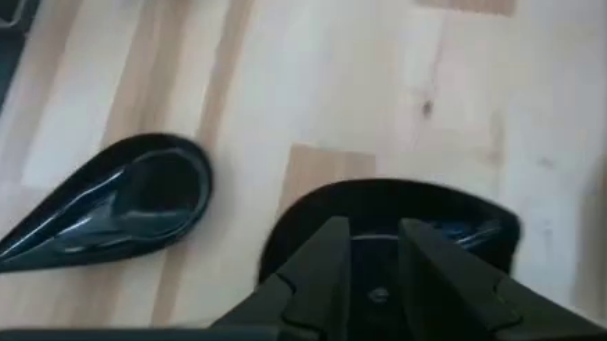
Pixel x=103, y=298 sits 197 millimetres from the camera.
Measured in 3D, the distance from pixel x=327, y=216 to pixel x=79, y=211 is 102 millimetres.
The z-distance from the camera to pixel x=79, y=211 is 189 millimetres.
Pixel x=327, y=216 appears at a camera distance of 168 millimetres.
